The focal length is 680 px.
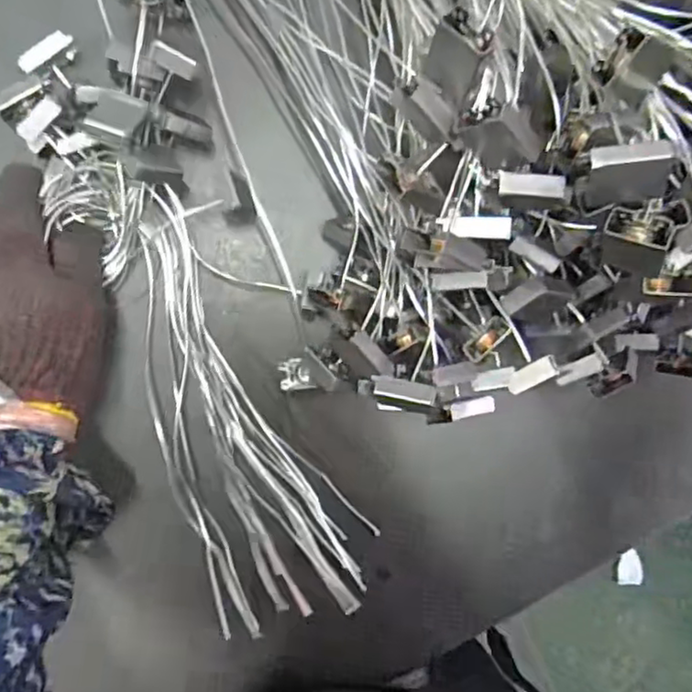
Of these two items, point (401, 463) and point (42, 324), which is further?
point (401, 463)

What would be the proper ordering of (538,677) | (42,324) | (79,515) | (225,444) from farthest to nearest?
1. (538,677)
2. (225,444)
3. (79,515)
4. (42,324)

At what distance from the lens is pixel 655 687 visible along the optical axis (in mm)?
1195

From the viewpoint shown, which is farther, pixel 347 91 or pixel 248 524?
pixel 248 524

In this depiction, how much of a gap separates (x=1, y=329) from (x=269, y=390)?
0.175m

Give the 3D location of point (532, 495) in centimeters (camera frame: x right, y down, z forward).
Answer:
(13.2, 10.6, 48.4)

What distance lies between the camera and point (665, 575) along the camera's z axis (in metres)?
1.158

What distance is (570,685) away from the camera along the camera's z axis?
1210mm

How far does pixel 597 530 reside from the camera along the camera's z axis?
490 millimetres

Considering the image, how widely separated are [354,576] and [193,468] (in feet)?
0.404

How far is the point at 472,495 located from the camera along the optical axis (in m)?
0.482

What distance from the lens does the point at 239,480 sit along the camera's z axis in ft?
1.473

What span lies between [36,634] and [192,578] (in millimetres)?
169

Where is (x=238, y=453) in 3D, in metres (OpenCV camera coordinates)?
(-0.071, 0.071, 0.446)

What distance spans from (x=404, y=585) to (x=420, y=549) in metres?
0.027

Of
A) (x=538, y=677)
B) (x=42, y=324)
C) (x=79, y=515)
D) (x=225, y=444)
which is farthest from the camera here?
(x=538, y=677)

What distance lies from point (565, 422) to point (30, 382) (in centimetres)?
34.2

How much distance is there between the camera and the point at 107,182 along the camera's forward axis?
421mm

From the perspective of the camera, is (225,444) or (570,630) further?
(570,630)

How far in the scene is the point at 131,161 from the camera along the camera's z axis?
0.381m

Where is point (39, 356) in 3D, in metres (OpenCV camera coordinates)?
(-0.156, 0.006, 0.344)

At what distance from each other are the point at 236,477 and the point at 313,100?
0.244 metres

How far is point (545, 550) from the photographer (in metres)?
0.487
